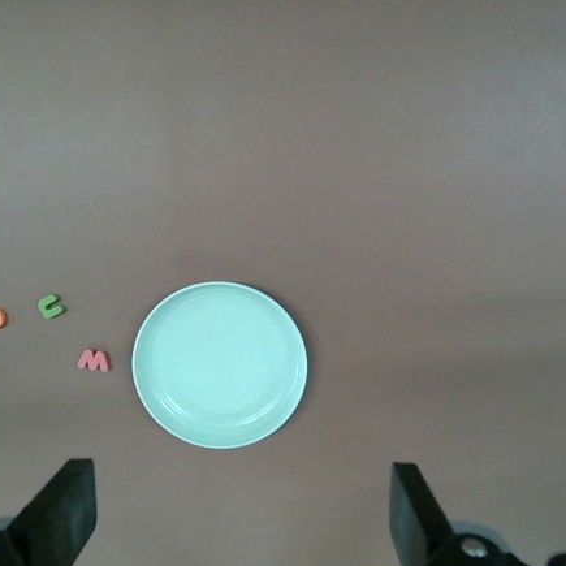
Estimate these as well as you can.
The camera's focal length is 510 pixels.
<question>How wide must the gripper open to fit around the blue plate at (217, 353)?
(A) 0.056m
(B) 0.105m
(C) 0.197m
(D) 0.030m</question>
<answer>(C) 0.197m</answer>
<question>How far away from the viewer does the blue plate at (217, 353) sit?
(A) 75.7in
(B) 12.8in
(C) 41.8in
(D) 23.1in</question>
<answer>(D) 23.1in</answer>
